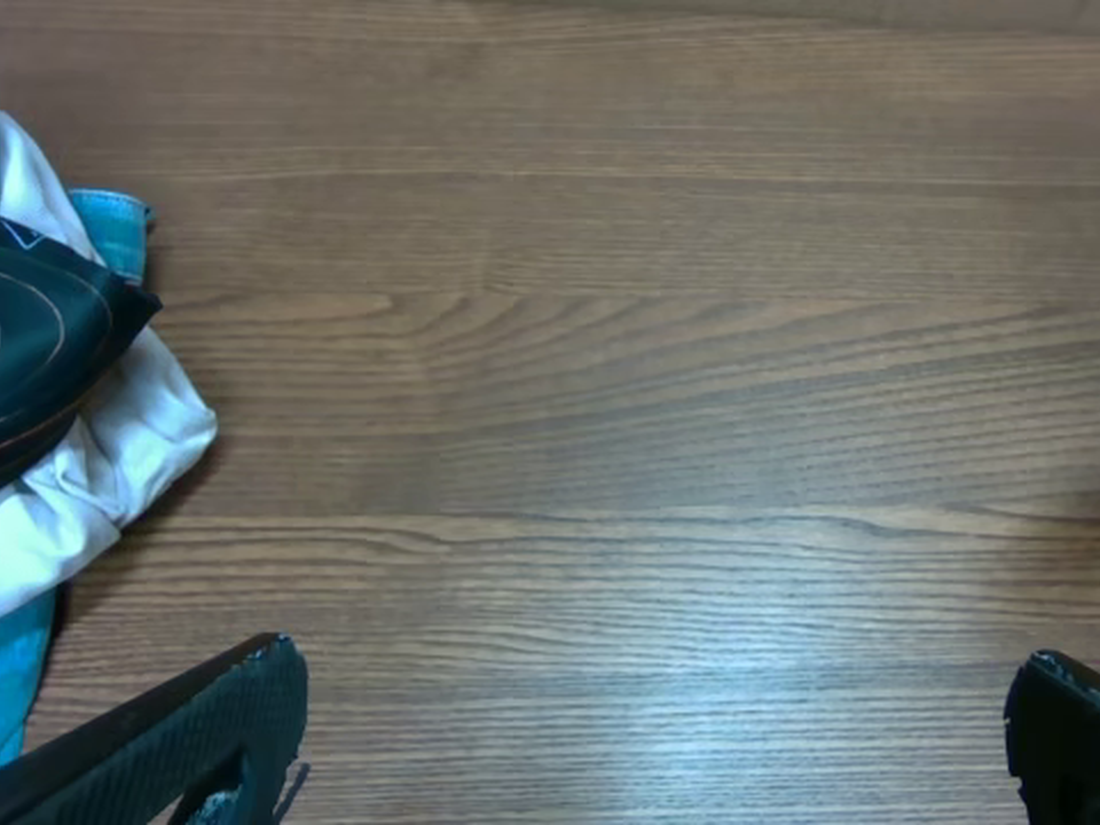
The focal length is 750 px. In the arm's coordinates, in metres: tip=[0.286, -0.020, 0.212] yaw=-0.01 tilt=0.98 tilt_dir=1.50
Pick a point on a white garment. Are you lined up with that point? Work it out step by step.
White garment: pixel (30, 535)
Where the gripper would land if it went straight down: (606, 782)
Error right in the image ~ -0.204 m
Error up in the image ~ 0.071 m
Image right, in the arm's axes = (cos(yaw), sin(yaw)) = (cos(-0.01), sin(-0.01)) = (1.000, -0.010)
Image up, in the arm's axes = (-sin(yaw), cos(yaw)) = (0.010, 1.000)
Move = error right * image right + error up * image up = -0.204 * (1.000, -0.010) + 0.071 * (0.010, 1.000) = (-0.203, 0.073) m
Target = tip + move = (0.286, -0.020) + (-0.203, 0.073) = (0.083, 0.053) m
Distance to move = sqrt((-0.203)**2 + 0.073**2) = 0.216 m
Lined up (within 0.02 m)? 0.216 >= 0.02, so no
